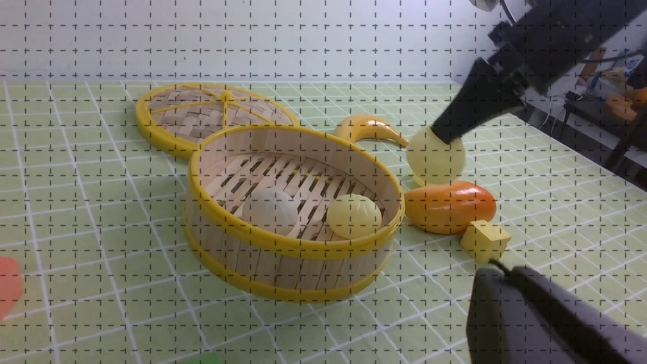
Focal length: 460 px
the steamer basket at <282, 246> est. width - 19.8 cm
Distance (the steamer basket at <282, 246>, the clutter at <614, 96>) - 128.4 cm
